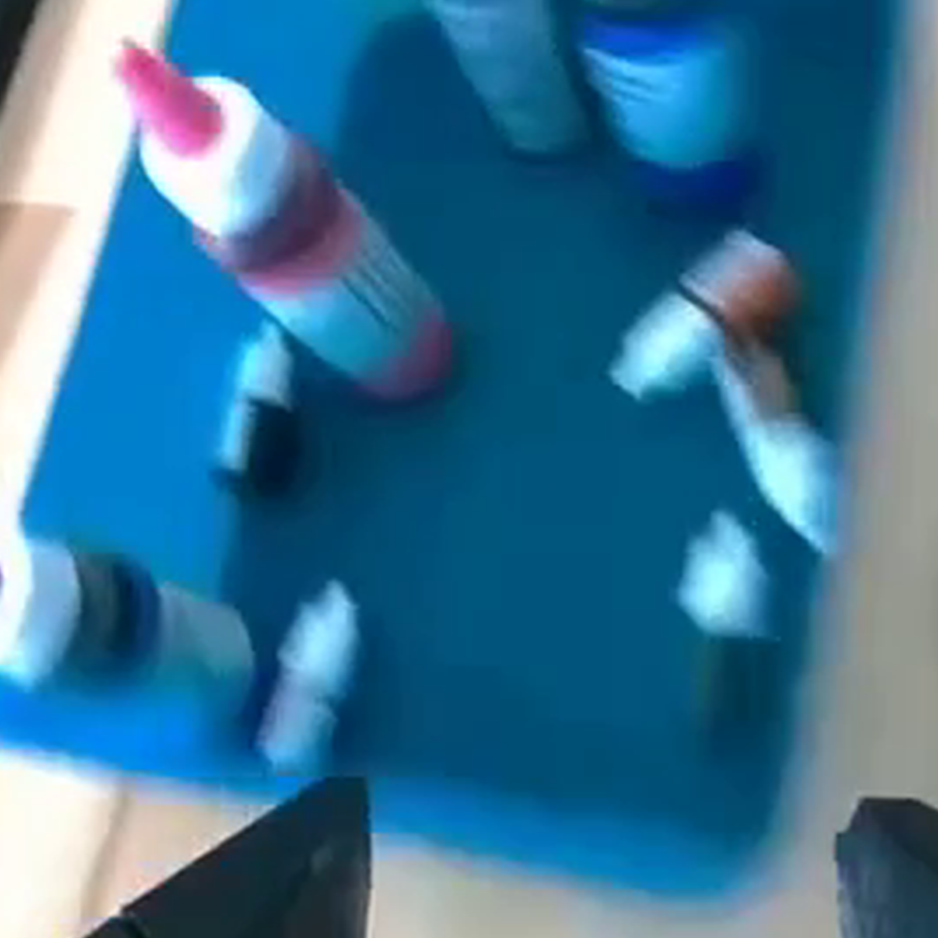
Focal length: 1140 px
From the camera's view, relative to the small white-capped blue bottle at 659,43, the pink-tipped bottle at 285,232 is on the left.
The pink-tipped bottle at 285,232 is the target; the vertical direction the small white-capped blue bottle at 659,43 needs to travel in the image is down.
